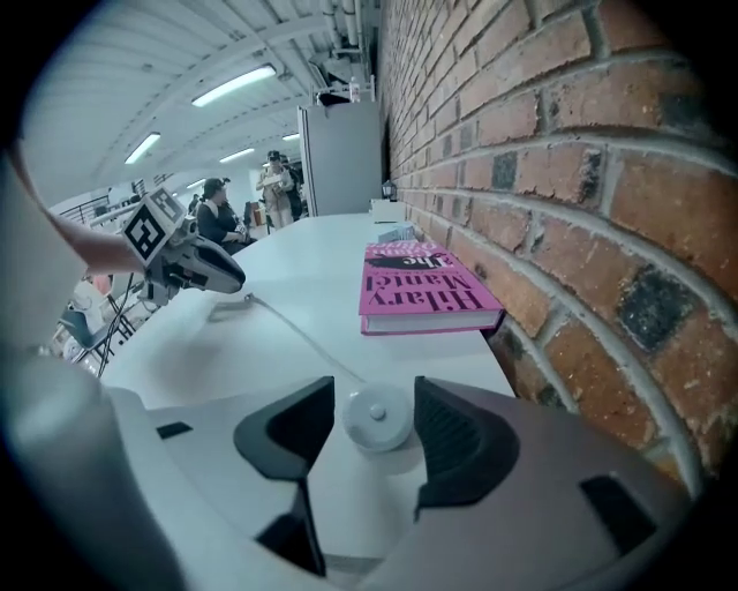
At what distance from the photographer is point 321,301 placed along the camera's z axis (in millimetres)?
244

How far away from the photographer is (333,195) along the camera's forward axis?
3.652 ft

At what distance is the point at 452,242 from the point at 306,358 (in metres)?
0.298

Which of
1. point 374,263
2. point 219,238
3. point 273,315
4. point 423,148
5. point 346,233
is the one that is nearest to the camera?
point 273,315

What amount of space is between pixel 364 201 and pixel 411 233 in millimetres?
838

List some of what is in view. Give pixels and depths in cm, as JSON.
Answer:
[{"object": "tape", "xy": [301, 336], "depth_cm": 18.8}]

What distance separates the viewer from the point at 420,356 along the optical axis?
6.32 inches

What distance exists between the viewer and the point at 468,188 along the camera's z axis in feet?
0.723

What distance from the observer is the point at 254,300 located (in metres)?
0.253

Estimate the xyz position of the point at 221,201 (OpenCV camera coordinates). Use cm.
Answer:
(-139.9, -85.2, 118.3)

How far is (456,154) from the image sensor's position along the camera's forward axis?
233mm

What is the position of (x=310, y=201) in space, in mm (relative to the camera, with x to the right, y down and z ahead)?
(-456, -666, 1123)

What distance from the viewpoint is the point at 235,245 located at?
1.311 meters

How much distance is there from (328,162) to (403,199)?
2.258 feet

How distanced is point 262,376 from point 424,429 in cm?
15.1

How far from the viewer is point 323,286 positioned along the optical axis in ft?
0.918

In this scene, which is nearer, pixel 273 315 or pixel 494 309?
pixel 494 309
